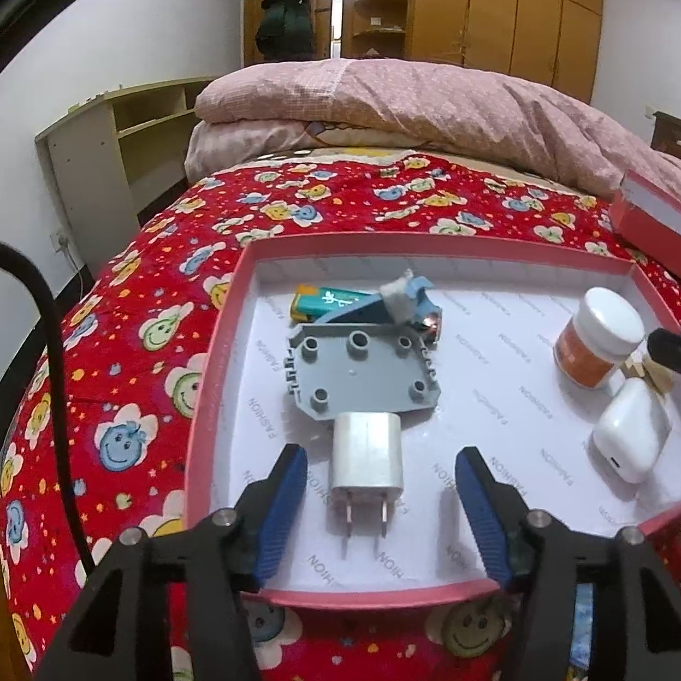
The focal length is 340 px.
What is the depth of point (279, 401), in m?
0.149
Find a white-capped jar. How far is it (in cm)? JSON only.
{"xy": [606, 330], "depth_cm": 13.4}
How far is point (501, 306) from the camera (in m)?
0.196
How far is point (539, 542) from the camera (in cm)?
6.7
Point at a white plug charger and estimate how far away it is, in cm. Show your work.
Pixel: (366, 440)
Edge pixels: (330, 474), (402, 474)
Span in pixels = 402 − 330 = 72 px
True span ≈ 2.5 cm
Distance from the camera = focal length × true span / span in pixels = 340 × 2.5 / 72 = 11.8 cm
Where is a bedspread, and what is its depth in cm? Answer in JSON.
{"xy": [136, 339], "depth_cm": 16.4}
